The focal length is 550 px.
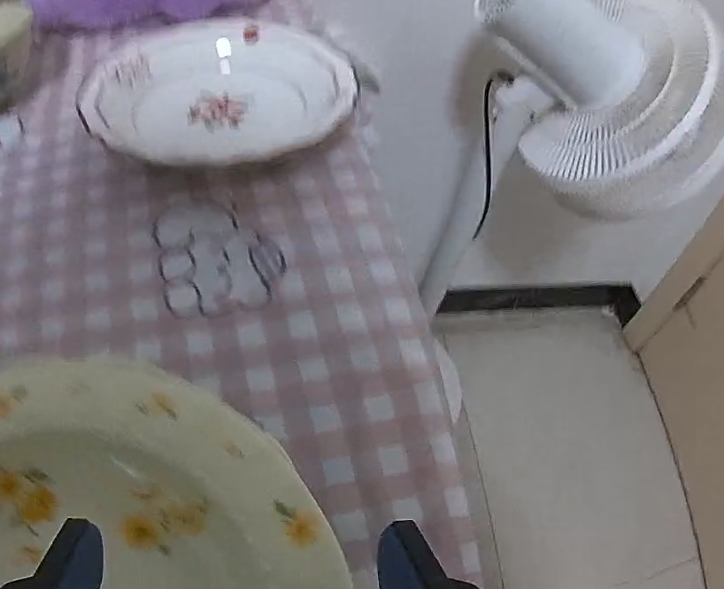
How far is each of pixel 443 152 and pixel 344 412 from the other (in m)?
0.632

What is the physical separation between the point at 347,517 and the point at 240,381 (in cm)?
7.6

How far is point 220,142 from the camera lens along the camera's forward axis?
0.329 metres

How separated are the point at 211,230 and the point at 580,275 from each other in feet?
3.417

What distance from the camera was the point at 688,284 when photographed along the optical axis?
101.7 cm

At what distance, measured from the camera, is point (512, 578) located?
88.0cm

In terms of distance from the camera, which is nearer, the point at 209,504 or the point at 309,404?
the point at 209,504

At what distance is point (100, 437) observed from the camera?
0.170 meters

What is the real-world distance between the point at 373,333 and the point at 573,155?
1.199 feet

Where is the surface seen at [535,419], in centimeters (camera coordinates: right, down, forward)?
(36.8, 24.1, 107.4)

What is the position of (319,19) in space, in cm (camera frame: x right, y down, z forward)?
(-3.2, -32.1, 57.7)

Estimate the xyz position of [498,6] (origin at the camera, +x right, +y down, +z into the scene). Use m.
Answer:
(0.137, -0.265, 0.443)

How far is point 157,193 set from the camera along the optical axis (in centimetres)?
29.8

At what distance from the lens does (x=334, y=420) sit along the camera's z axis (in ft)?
0.752

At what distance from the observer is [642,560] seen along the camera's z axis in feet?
3.033

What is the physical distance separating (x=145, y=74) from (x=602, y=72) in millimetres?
401

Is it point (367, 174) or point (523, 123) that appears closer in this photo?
point (367, 174)

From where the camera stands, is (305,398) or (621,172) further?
(621,172)

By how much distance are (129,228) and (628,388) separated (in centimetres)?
117.6

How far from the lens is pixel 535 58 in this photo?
0.471 meters

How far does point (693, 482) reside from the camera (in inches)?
39.15

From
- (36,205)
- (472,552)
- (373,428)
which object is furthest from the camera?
(36,205)

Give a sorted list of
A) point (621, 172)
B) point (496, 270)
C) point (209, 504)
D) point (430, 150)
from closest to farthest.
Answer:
point (209, 504), point (621, 172), point (430, 150), point (496, 270)
